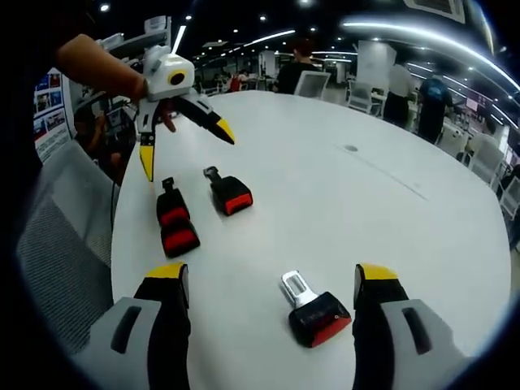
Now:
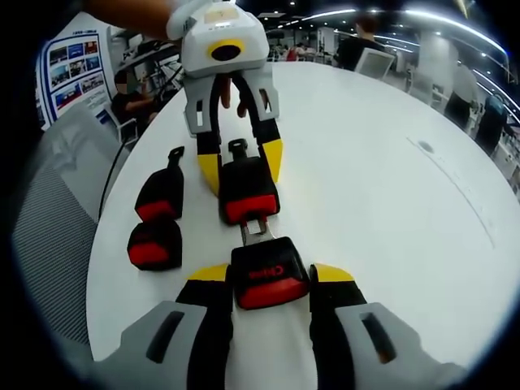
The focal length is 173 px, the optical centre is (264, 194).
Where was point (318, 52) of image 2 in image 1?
[260, 76]
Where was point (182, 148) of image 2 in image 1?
[171, 178]
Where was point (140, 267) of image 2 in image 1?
[169, 255]
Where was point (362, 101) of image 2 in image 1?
[298, 122]
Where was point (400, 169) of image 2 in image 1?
[326, 166]
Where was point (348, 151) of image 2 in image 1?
[288, 163]
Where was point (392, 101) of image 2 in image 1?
[325, 115]
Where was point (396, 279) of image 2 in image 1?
[332, 224]
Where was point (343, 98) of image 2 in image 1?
[282, 123]
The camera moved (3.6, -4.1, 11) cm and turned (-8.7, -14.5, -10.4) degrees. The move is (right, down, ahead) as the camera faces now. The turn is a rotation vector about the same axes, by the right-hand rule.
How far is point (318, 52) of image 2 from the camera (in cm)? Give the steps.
Same point in image 1: (260, 76)
Lens distortion: too large to triangulate
Depth by eye: about 327.9 cm
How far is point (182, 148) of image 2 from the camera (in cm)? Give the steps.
Same point in image 1: (171, 178)
Lens distortion: too large to triangulate
Depth by eye: about 26.2 cm
